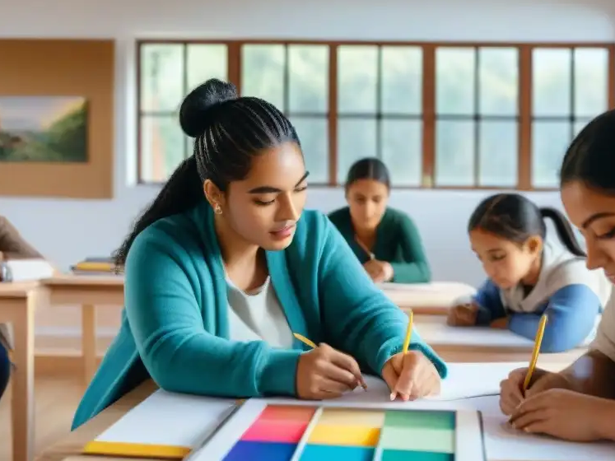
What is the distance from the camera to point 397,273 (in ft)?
11.9

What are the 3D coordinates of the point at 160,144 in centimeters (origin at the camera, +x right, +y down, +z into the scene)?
(-105, -61, 582)

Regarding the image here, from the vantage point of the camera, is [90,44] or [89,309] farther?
[90,44]

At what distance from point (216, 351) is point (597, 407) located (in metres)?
0.55

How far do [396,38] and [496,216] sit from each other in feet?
11.5

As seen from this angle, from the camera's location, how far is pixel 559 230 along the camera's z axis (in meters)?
2.41

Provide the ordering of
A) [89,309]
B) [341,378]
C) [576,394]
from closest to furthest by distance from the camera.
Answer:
[576,394] < [341,378] < [89,309]

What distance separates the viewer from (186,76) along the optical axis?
577cm

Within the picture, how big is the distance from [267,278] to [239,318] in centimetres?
11

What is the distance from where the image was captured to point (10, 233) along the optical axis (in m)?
3.49

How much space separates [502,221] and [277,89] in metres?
3.64

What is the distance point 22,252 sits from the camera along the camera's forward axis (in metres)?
3.46

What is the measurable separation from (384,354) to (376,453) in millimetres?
441

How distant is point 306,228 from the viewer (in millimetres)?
1581

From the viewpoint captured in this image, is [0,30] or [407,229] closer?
[407,229]

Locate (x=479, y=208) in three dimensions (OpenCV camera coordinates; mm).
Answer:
(489, -62, 2337)

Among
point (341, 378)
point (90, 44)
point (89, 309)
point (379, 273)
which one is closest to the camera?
point (341, 378)

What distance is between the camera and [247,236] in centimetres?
143

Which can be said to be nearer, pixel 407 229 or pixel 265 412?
pixel 265 412

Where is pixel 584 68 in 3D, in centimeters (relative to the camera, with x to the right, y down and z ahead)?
(191, -111, 561)

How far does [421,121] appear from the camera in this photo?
5669 millimetres

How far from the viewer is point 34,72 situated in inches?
220

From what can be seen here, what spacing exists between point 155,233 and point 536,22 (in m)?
4.64
